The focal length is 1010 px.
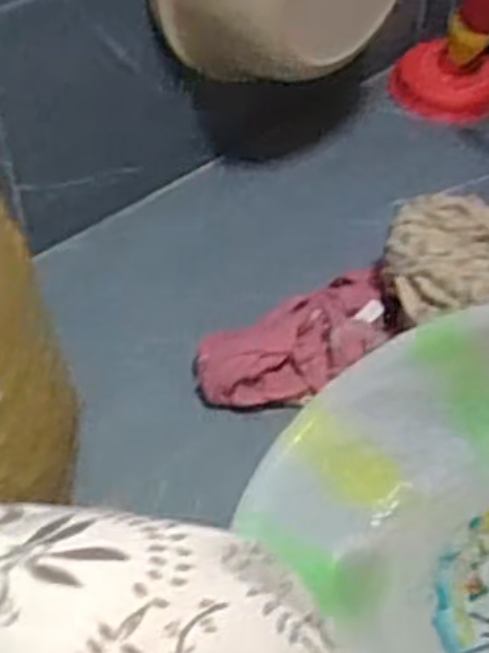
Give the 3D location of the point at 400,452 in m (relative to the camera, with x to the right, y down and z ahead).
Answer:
(0.135, 0.109, 0.864)

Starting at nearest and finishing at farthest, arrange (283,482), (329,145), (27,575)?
1. (27,575)
2. (283,482)
3. (329,145)

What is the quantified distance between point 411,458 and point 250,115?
48.8cm

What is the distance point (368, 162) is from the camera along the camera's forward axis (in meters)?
1.21

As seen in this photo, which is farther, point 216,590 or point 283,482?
point 283,482

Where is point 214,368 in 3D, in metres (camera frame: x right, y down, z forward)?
(-0.027, 0.040, 0.954)

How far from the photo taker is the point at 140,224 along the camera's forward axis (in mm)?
1113

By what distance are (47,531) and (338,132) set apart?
1.00 metres

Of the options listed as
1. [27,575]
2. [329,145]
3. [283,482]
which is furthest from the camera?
[329,145]

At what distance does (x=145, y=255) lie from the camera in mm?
1083

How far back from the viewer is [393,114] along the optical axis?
49.67 inches

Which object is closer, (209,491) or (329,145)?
(209,491)

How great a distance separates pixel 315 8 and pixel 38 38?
0.26 metres

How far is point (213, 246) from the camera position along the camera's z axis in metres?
1.10

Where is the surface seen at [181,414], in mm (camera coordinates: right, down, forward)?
(-60, 86, 984)

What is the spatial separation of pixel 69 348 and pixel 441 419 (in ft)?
1.22

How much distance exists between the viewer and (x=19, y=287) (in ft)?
2.37

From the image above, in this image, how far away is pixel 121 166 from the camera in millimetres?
1108

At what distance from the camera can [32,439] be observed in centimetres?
77.4

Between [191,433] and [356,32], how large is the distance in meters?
0.44

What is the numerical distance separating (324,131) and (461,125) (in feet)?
0.59

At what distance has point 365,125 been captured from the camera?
1.24 meters
